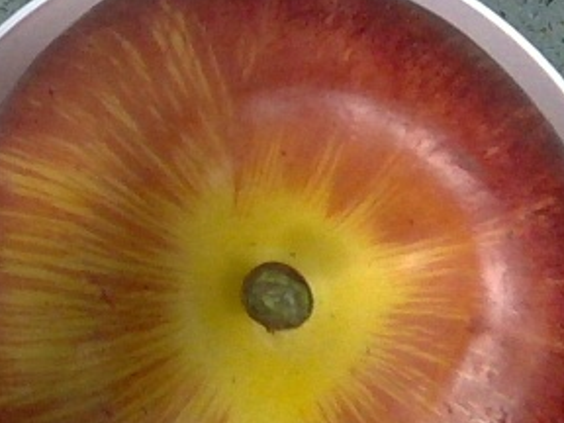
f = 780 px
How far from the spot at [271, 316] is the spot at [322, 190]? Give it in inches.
That's roughly 0.5 in.
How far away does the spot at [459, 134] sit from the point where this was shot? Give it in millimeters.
78 mm or so.
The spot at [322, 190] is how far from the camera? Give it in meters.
Looks like 0.076 m.
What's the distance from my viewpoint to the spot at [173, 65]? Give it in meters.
Estimated at 0.075 m.
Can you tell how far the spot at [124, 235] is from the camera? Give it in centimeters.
7.3 cm from the camera.
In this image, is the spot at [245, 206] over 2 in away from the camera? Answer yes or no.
yes
